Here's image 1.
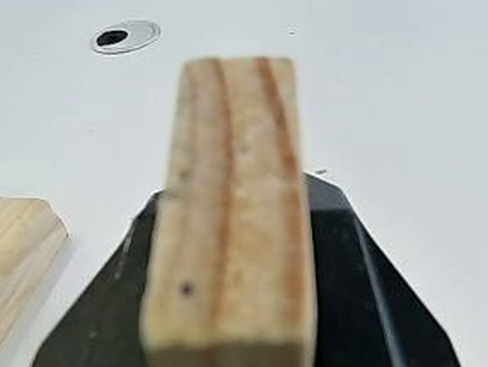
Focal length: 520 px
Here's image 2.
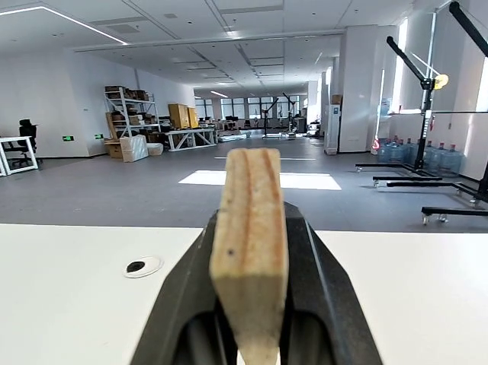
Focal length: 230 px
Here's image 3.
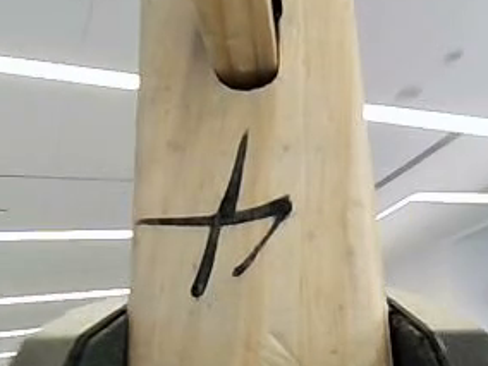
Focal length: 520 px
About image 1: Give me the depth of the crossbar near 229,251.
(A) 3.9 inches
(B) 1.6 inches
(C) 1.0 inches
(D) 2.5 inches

(D)

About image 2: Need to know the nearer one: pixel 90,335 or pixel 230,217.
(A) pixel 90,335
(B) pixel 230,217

(B)

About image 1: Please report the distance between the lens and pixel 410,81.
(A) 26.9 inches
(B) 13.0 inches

(B)

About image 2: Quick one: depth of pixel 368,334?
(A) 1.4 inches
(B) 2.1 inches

(B)

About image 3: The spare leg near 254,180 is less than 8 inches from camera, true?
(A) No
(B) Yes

(B)

